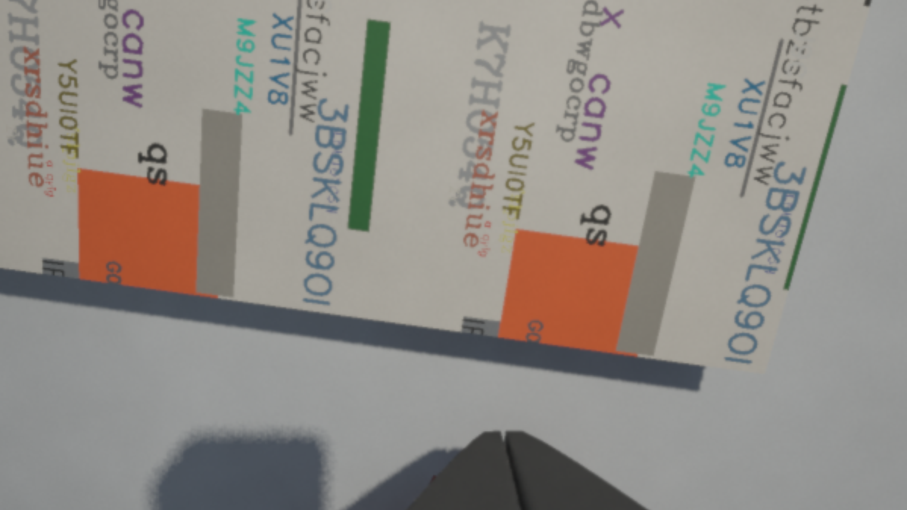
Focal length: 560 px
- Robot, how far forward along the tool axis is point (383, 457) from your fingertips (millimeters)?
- 39 mm
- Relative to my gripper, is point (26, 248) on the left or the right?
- left
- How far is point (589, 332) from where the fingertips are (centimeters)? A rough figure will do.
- 4 cm
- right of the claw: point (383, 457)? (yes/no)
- no
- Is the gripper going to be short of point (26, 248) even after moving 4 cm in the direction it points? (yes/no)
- no
